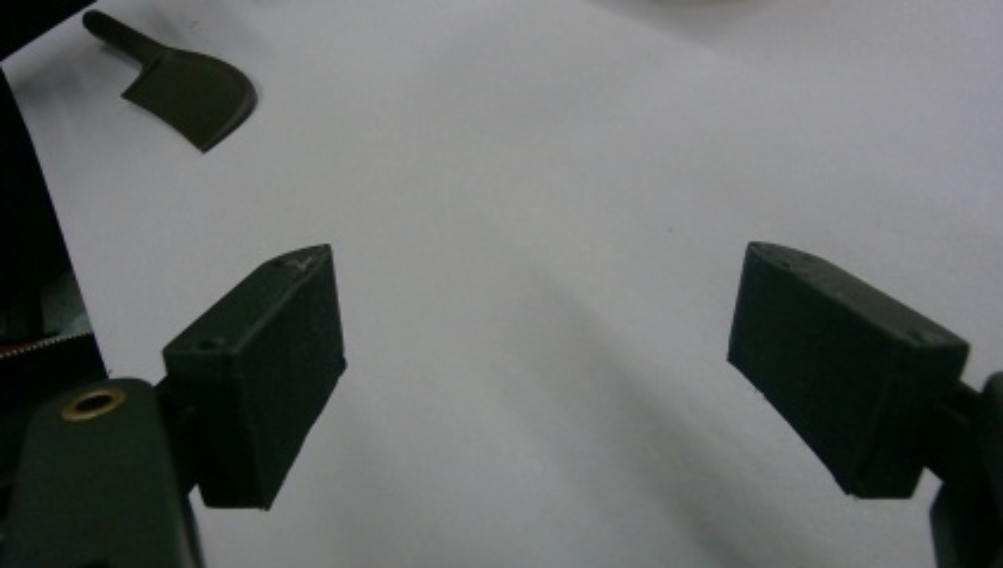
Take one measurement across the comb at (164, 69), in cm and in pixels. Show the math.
Actual span: about 4.6 cm
Endpoints: (139, 106), (178, 49)
Apparent span = sqrt((178 - 139)^2 + (106 - 49)^2) = 69 px
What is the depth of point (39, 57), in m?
0.436
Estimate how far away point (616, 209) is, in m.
0.182
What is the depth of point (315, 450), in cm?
16.1
